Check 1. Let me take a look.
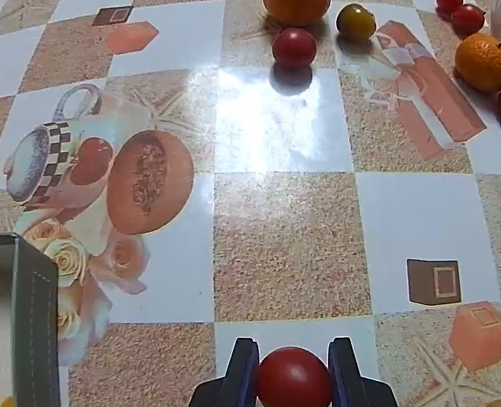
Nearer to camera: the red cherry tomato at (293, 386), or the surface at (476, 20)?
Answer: The red cherry tomato at (293, 386).
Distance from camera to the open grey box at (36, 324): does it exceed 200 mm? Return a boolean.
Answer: False
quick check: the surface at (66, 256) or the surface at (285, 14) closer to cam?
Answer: The surface at (66, 256).
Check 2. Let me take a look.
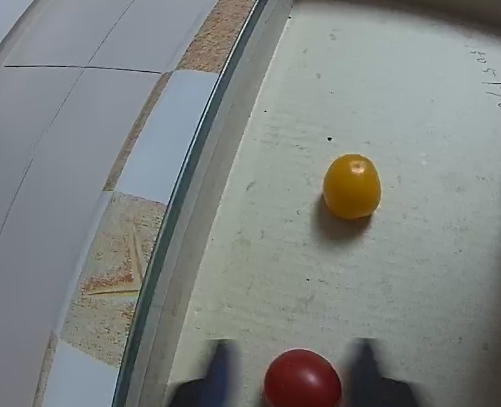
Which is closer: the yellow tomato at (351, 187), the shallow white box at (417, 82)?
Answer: The yellow tomato.
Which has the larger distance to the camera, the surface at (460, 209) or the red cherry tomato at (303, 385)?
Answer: The surface at (460, 209).
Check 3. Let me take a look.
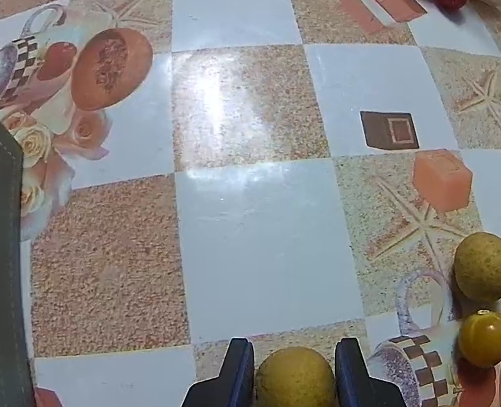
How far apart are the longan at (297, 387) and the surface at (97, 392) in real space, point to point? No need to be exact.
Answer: Approximately 72 mm.
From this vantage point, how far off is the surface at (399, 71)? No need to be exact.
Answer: Approximately 179 mm.
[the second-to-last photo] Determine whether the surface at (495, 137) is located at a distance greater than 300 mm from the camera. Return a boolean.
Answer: False
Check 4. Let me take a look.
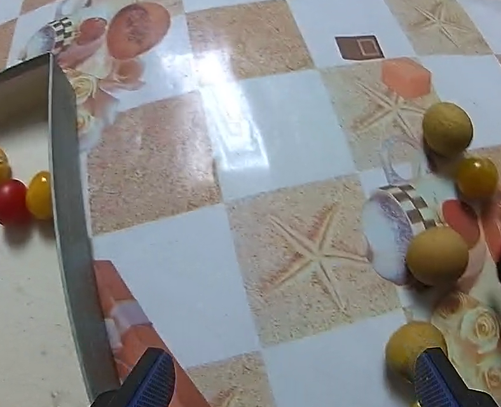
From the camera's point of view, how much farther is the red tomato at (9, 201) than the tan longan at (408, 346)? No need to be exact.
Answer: Approximately 26 mm.
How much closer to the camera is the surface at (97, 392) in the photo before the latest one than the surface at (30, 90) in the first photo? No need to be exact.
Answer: 83 mm.
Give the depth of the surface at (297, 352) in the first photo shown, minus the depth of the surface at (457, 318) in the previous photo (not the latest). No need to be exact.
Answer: -25 mm.
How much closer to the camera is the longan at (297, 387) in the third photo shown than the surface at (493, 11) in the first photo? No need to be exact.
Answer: 87 mm.
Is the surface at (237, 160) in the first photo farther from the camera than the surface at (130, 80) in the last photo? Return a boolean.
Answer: False
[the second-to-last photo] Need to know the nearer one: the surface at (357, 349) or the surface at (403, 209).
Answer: The surface at (357, 349).
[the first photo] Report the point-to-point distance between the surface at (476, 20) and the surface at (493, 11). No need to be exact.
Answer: Approximately 18 mm.
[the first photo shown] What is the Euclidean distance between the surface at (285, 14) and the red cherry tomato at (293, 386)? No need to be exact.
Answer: Approximately 189 mm.
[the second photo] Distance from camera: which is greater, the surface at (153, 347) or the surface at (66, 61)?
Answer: The surface at (66, 61).
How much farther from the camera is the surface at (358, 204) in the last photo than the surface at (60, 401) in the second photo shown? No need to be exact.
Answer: 42 mm.
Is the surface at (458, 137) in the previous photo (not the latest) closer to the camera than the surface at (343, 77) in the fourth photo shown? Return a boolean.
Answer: True
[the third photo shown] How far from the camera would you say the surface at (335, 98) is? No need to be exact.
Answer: Approximately 170 mm.
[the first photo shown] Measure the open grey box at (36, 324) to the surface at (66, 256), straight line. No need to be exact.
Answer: Approximately 38 mm.
